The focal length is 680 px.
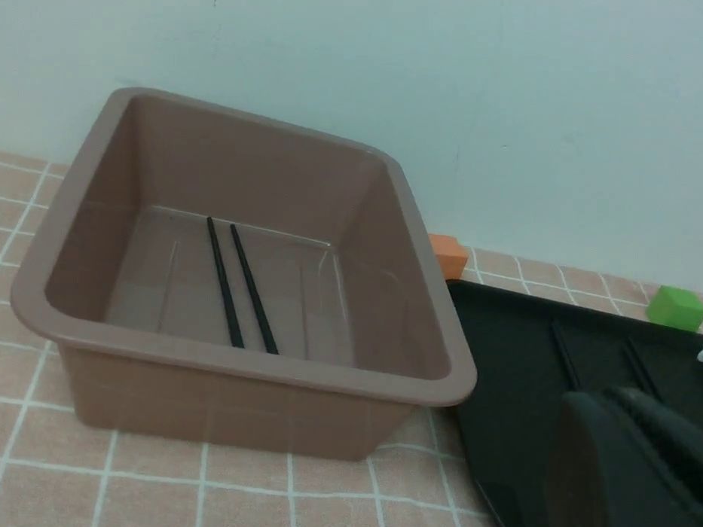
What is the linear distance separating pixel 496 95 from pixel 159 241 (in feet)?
0.980

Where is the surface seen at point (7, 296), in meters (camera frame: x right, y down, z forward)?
(-0.212, 0.020, 0.417)

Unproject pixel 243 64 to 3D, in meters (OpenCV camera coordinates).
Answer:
(-0.084, -0.155, 0.531)

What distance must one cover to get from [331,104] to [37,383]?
0.314 m

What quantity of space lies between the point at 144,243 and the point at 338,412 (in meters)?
0.238

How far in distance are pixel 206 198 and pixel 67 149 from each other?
0.405 ft

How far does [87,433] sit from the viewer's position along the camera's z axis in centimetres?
35.2

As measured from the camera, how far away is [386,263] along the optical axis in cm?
48.1

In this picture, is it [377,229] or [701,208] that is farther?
[701,208]

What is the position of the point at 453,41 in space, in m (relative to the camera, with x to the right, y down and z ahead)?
(0.079, -0.174, 0.536)

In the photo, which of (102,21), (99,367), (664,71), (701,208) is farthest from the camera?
(701,208)

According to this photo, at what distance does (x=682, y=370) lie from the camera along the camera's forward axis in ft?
1.982

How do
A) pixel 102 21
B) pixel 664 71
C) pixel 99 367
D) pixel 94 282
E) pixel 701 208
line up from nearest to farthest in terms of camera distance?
pixel 99 367, pixel 94 282, pixel 102 21, pixel 664 71, pixel 701 208

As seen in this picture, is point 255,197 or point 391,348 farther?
point 255,197

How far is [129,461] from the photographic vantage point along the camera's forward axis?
0.346 meters

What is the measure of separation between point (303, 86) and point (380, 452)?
0.974ft

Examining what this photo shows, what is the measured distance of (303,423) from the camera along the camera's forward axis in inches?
14.02

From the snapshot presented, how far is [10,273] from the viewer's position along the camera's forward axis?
435 mm

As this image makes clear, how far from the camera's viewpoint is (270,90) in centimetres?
54.7

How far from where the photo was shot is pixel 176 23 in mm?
506

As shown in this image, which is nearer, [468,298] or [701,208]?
[468,298]

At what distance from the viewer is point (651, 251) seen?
0.702 metres

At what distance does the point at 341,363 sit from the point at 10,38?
1.119ft
